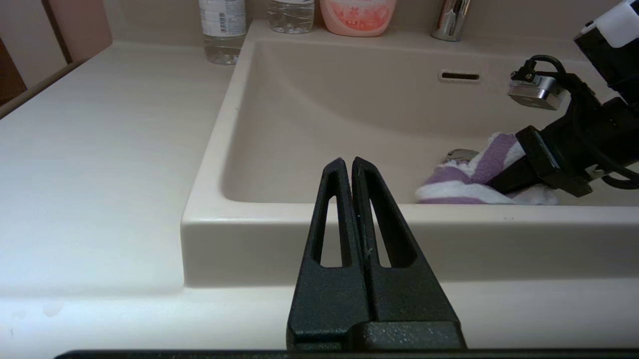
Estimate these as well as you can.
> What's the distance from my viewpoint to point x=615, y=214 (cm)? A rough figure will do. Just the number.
20
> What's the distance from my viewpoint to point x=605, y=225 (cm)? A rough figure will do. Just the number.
19
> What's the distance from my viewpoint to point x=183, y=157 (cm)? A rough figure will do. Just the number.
30
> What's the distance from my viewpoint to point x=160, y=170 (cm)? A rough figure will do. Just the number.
28
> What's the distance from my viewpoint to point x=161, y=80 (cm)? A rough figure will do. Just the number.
41
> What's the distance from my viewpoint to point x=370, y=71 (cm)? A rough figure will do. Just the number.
45
